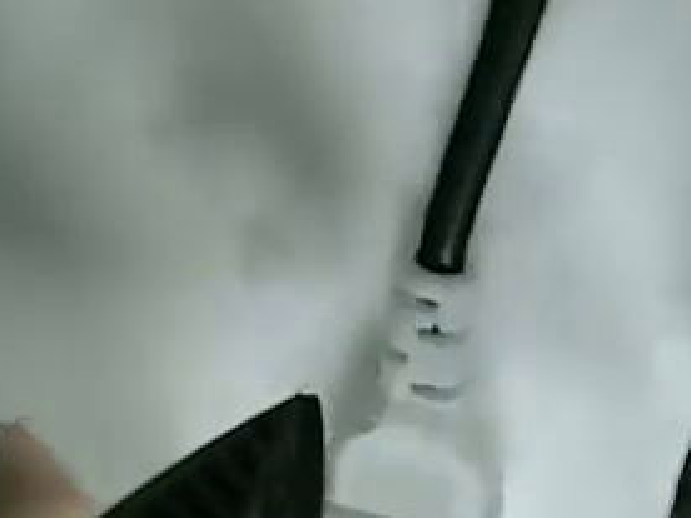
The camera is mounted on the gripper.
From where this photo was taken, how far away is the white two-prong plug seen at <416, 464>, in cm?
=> 16.0
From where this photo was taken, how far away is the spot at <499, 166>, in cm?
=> 13.3
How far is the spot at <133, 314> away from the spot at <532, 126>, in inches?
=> 2.5
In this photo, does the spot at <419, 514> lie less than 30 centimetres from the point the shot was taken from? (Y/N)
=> Y
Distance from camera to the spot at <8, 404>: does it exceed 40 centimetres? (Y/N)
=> N
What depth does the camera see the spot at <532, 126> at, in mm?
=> 129
